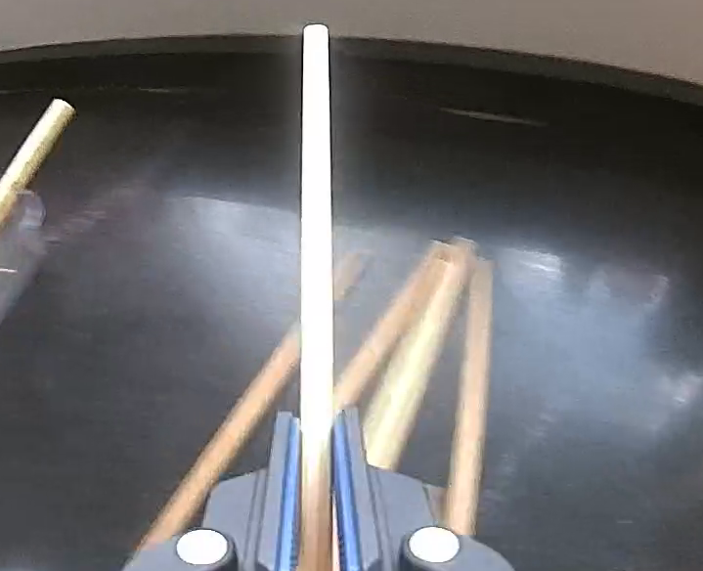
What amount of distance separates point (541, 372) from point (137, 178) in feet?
0.951

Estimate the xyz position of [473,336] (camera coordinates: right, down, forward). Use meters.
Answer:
(0.061, 0.025, 0.294)

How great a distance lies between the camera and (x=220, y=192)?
1.218ft

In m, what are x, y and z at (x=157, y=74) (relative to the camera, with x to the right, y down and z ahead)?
(-0.155, -0.171, 0.447)

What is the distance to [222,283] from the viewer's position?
33.5 centimetres

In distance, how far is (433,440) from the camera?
27.0 cm

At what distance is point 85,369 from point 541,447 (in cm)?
25.2

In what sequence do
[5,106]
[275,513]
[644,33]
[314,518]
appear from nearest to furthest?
[275,513], [314,518], [644,33], [5,106]

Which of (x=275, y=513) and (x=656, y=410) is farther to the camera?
(x=656, y=410)

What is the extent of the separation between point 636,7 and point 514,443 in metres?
0.231

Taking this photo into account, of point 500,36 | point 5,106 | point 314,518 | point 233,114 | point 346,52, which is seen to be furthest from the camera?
point 5,106

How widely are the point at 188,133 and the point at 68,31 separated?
0.152 m

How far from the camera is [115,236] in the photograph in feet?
1.215

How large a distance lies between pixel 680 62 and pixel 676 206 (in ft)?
0.272

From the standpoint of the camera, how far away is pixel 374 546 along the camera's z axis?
0.081 m

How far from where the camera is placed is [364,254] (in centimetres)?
32.9

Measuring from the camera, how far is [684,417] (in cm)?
25.2

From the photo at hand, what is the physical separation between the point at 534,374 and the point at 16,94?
0.514m

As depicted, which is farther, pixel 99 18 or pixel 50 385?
pixel 99 18

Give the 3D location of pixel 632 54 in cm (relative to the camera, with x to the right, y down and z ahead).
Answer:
(15.9, -12.8, 29.2)

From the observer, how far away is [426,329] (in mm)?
298

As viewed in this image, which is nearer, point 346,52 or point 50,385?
point 50,385

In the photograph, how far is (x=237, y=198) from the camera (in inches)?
14.39
